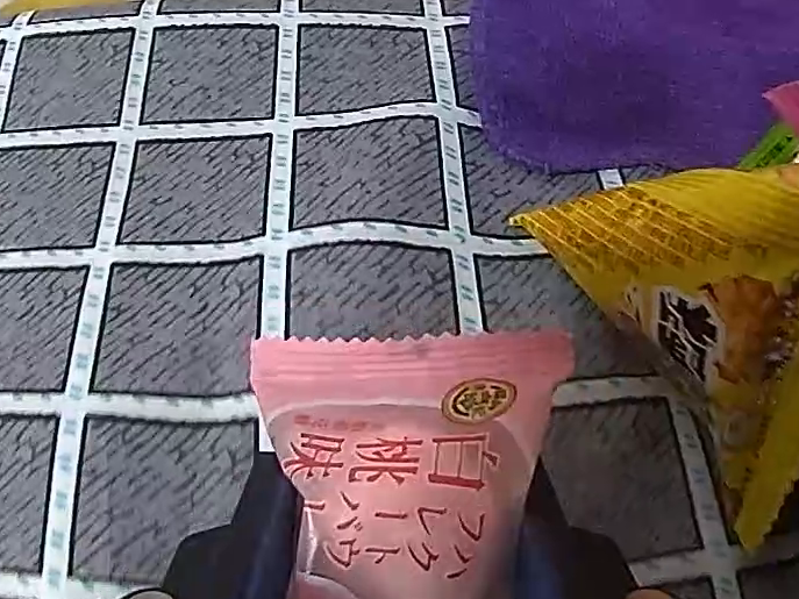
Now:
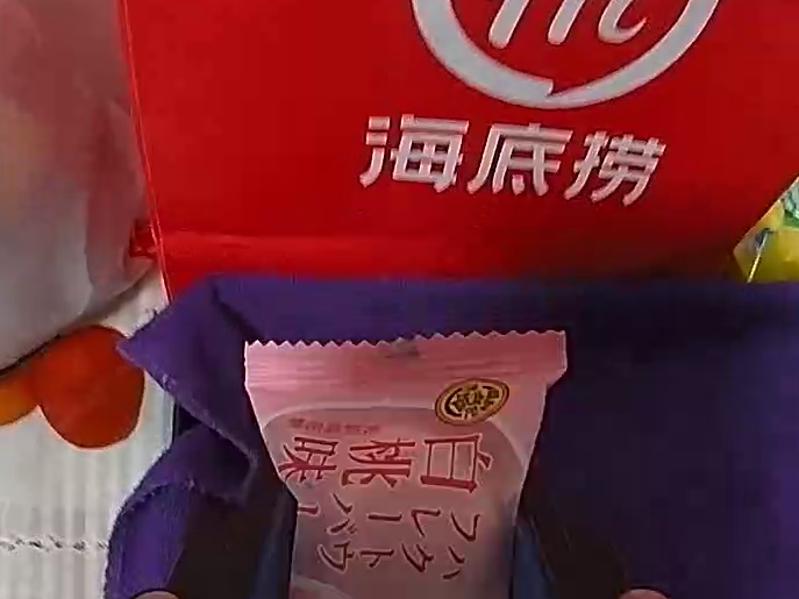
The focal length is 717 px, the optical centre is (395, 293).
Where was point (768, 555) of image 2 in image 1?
out of view
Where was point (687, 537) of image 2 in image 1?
out of view
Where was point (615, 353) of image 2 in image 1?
out of view
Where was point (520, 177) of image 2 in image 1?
out of view
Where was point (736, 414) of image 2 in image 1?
out of view
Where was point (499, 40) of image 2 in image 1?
out of view
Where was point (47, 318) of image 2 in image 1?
out of view
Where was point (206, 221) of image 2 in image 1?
out of view
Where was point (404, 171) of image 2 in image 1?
out of view
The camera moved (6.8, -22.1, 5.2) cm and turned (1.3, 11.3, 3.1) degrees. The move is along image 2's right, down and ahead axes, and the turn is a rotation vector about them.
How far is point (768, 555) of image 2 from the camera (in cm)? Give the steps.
Same point in image 1: out of view, so can't triangulate
Estimated depth ≈ 23.3 cm
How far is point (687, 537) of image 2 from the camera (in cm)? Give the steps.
Same point in image 1: out of view, so can't triangulate
Estimated depth ≈ 23.4 cm
